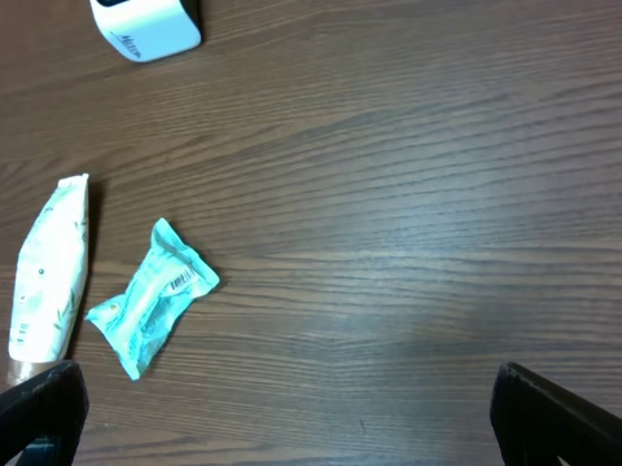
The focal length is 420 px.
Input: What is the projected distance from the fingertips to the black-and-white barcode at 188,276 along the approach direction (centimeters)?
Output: ~24.9 cm
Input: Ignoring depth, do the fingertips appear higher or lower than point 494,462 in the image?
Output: higher
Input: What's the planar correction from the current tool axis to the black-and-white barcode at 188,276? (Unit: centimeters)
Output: 8.8 cm to the left; 12.0 cm down
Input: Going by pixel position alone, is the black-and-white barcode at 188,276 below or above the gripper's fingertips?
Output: above
